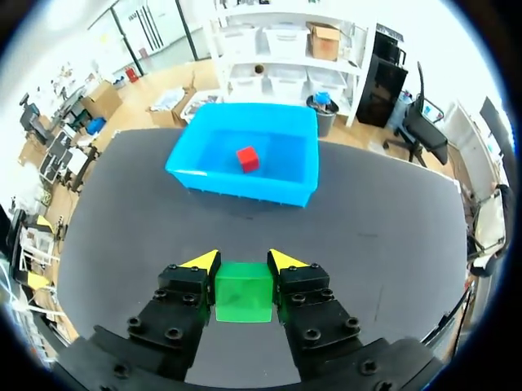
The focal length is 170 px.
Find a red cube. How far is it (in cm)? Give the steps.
Pixel: (247, 155)
Edges: (244, 148), (253, 170)
Apparent size = √((253 − 244)² + (170 − 148)²) = 24 px
True size ≈ 4.2 cm
Depth = focal length × true size ÷ apparent size = 170 × 4.2 ÷ 24 = 29.8 cm
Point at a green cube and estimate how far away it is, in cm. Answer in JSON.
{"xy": [243, 284], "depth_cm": 8.7}
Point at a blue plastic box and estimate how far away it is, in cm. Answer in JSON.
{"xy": [280, 130], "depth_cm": 33.0}
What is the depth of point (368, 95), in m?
1.069
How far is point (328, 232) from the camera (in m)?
0.239
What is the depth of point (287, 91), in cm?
119.3
